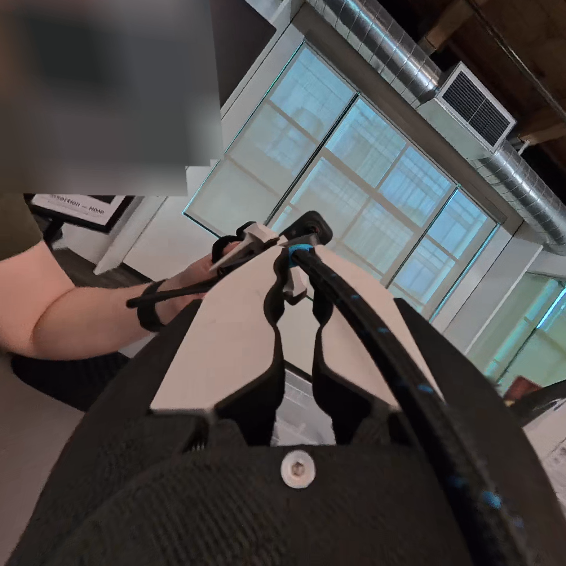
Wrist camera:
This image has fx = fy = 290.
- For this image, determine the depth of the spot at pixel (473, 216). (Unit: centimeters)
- In this image, the depth of the spot at pixel (473, 216) is roughly 325.7 centimeters.
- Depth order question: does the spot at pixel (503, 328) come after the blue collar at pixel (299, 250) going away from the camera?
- yes
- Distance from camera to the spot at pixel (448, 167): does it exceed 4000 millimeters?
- no
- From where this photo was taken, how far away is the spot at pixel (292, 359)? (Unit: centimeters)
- The camera is separated from the spot at pixel (292, 359) by 324.1 centimeters.
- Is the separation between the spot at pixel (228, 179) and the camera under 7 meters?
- yes
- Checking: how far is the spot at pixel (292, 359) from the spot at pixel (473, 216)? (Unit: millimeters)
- The Euclidean distance from the spot at pixel (292, 359) to the spot at pixel (473, 216) measures 2692 millimeters.
